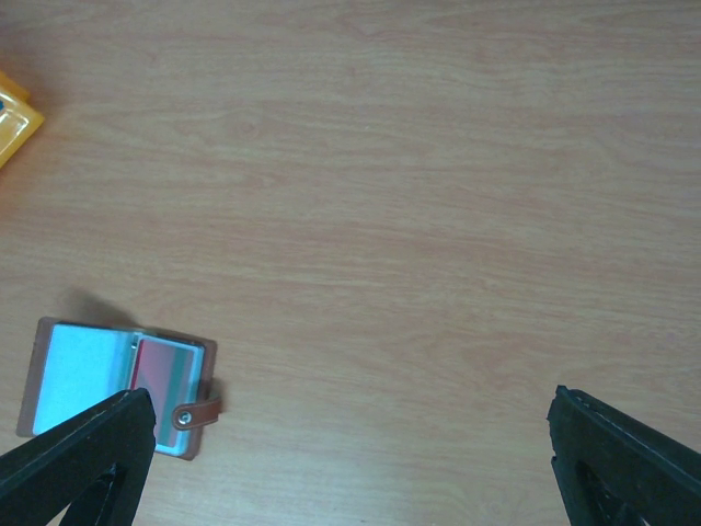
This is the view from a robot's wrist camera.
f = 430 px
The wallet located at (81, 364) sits 36.4 centimetres from the gripper's fingertips.
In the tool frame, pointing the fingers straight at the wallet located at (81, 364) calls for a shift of 23.3 centimetres to the left and 17.1 centimetres down.
